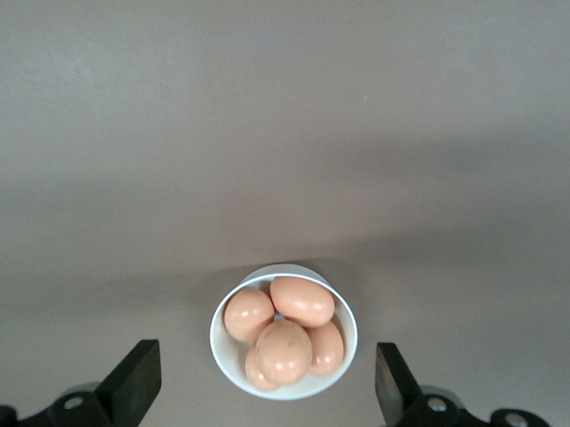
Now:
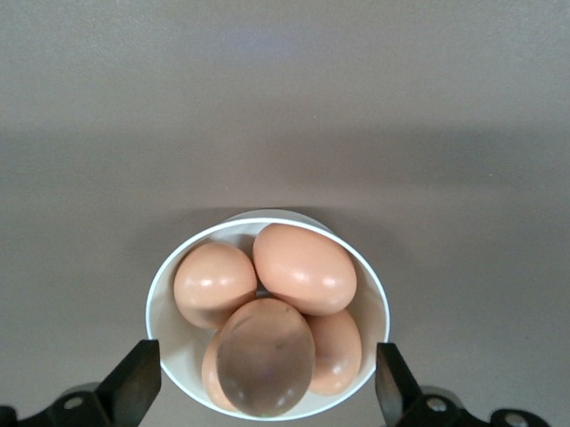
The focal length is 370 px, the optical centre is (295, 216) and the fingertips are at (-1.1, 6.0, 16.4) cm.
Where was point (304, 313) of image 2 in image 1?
[304, 326]
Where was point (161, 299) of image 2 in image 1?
[218, 326]
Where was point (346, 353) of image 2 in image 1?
[333, 348]
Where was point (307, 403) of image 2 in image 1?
[309, 382]
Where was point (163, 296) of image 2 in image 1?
[219, 324]
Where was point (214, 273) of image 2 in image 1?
[249, 307]
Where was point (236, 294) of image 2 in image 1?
[263, 319]
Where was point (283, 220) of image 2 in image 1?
[286, 274]
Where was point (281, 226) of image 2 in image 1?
[286, 276]
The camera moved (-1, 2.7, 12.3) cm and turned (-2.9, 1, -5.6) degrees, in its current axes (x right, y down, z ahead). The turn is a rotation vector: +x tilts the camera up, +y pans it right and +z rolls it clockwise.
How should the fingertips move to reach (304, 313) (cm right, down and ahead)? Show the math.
In image 1: (304, 326)
Lens distortion: small
Without the rotation = (304, 326) rotated by (2.9, -1, 5.6) degrees = (288, 306)
Parallax in x = 288 − 304 = -16 px
Pixels from centre = 288 − 295 = -7 px
Depth = (focal length × move right − pixels from centre × move ahead) / parallax = (370 × (-1) − (-7) × 12.3) / (-16) = (-370 − (-86.1)) / (-16) = -283.9 / (-16) = 17.7 cm
Right of the camera = (x − centre x) × depth / focal length = (304 − 295) × 17.7 / 370 = 0.4 cm
Down from the camera = (y − centre y) × depth / focal length = (313 − 216) × 17.7 / 370 = 4.6 cm
From the fingertips = (right, down, depth) − fingertips = (0.4, 4.6, 17.7) − (-1.1, 6.0, 16.4) = (1.5, -1.4, 1.3) cm
Would the fingertips close on that exact spot? no
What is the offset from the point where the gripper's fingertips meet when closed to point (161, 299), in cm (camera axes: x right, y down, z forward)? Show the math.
In image 1: (218, 326)
Lens distortion: small
Without the rotation = (218, 326) rotated by (2.9, -1, 5.6) degrees = (203, 298)
Parallax in x = 203 − 161 = 42 px
Pixels from centre = 203 − 295 = -92 px
Depth = (focal length × move right − pixels from centre × move ahead) / parallax = (370 × (-1) − (-92) × 12.3) / 42 = (-370 − (-1131.6)) / 42 = 761.6 / 42 = 18.1 cm
Right of the camera = (x − centre x) × depth / focal length = (161 − 295) × 18.1 / 370 = -6.6 cm
Down from the camera = (y − centre y) × depth / focal length = (299 − 216) × 18.1 / 370 = 4.1 cm
From the fingertips = (right, down, depth) − fingertips = (-6.6, 4.1, 18.1) − (-1.1, 6.0, 16.4) = (-5.5, -1.9, 1.7) cm
Would the fingertips close on that exact spot? no
